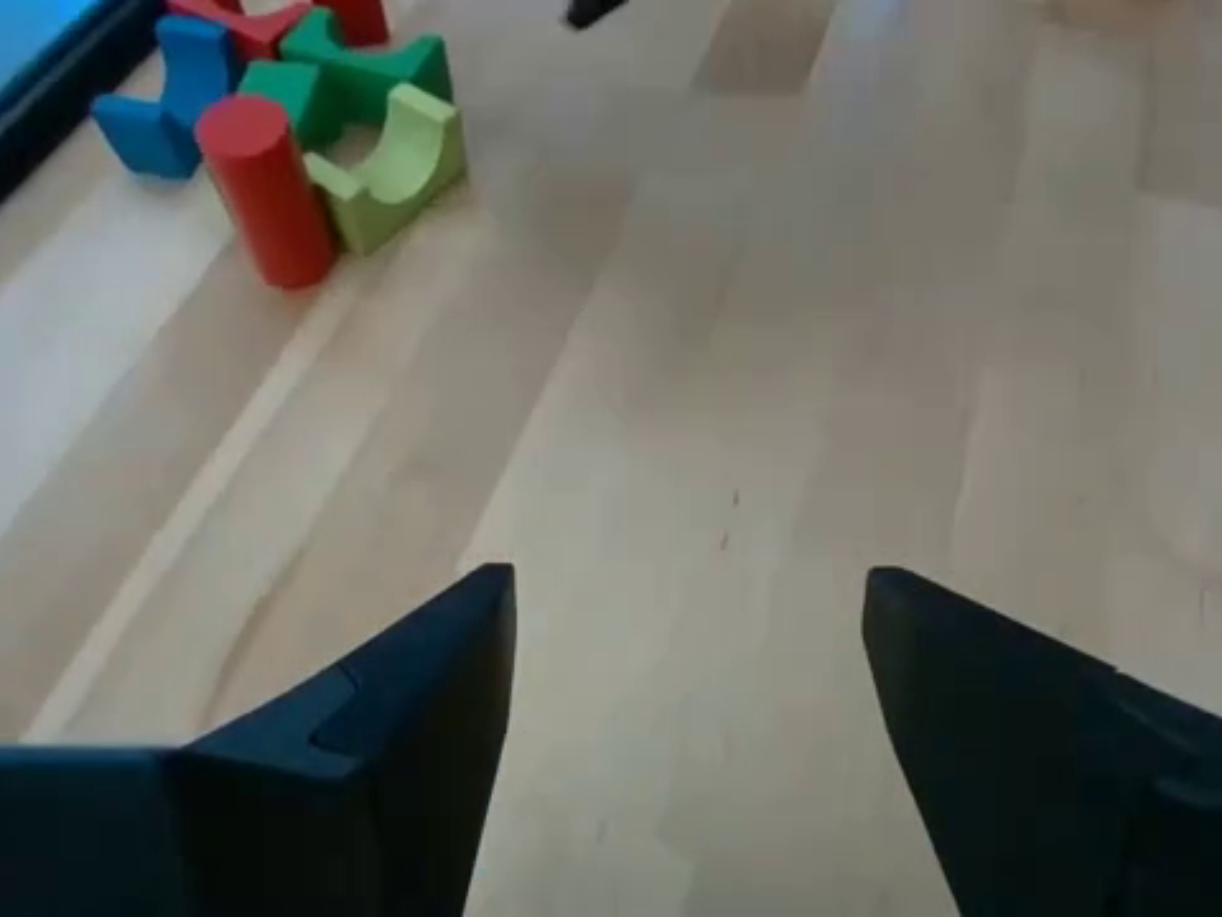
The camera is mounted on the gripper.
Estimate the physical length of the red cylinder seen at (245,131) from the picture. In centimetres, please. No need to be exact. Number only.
7
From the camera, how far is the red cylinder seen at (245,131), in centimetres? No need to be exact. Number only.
26
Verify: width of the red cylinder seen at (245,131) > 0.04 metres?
Nope.
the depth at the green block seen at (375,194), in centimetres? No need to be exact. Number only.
31
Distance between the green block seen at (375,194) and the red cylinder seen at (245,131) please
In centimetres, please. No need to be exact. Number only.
6
